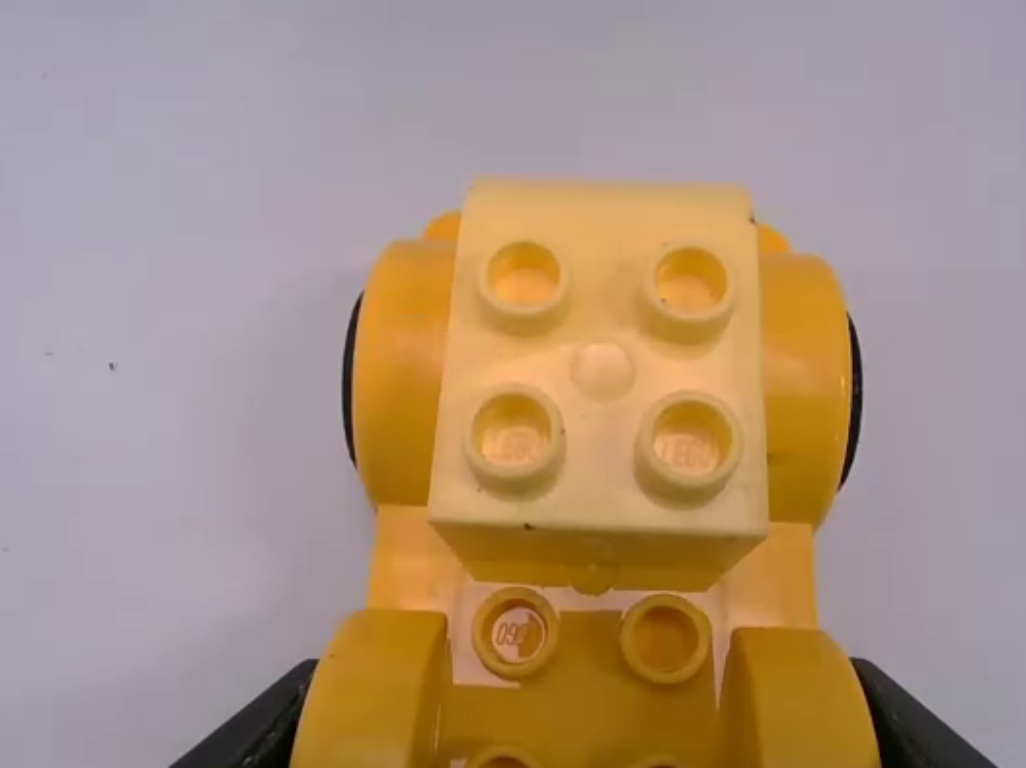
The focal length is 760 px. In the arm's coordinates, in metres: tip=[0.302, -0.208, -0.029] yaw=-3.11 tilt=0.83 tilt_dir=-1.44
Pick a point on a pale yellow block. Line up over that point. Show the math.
Pale yellow block: at (601, 365)
Where the gripper would land: (572, 706)
Offset right in the picture ≈ 0.007 m
Offset up in the picture ≈ 0.030 m
Picture right, in the arm's axes = (cos(yaw), sin(yaw)) = (cos(-3.11), sin(-3.11)) = (-1.000, -0.032)
Picture up, in the arm's axes = (-sin(yaw), cos(yaw)) = (0.032, -1.000)
Move = offset right · picture right + offset up · picture up = 0.007 · (-1.000, -0.032) + 0.030 · (0.032, -1.000) = (-0.006, -0.030) m
New position = tip + move = (0.302, -0.208) + (-0.006, -0.030) = (0.296, -0.238) m
Distance to move = √((-0.006)² + (-0.030)²) = 0.031 m
Lined up to begin with (within 0.02 m)? 0.031 ≥ 0.02, so no
